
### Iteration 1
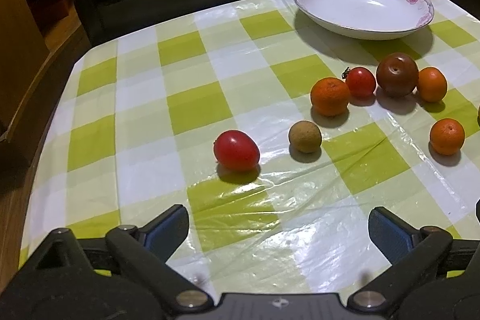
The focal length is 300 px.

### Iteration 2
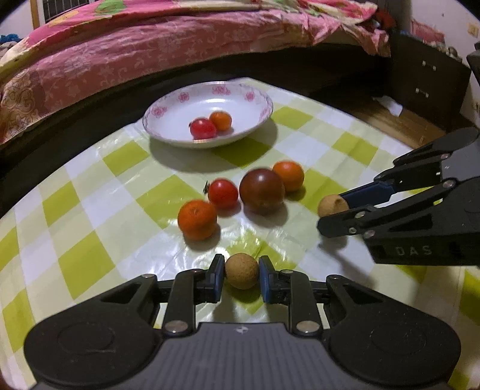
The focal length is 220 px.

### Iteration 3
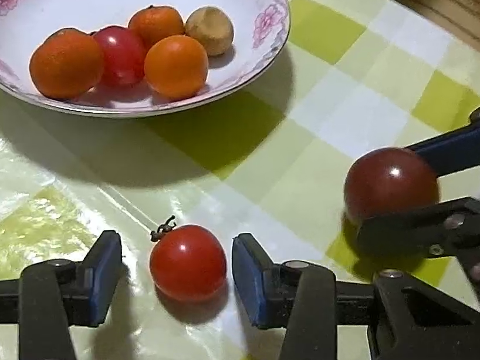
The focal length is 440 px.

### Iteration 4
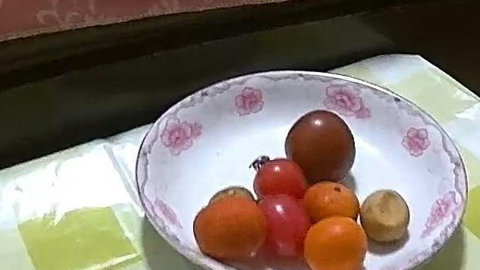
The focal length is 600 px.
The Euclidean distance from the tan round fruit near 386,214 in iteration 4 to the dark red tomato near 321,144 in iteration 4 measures 2 inches.
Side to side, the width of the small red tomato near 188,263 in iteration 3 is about 1 inch.
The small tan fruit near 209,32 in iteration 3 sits 9 inches from the camera.
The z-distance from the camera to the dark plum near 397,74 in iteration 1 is 10 inches.
